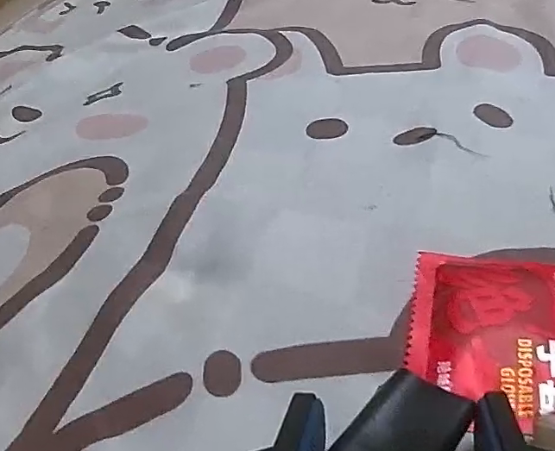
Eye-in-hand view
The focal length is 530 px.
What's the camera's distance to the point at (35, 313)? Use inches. 7.2 inches
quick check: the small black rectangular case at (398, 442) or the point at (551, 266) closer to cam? The small black rectangular case at (398, 442)
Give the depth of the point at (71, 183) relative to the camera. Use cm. 24.9 centimetres
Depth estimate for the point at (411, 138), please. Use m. 0.231 metres
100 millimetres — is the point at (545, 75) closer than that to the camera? No
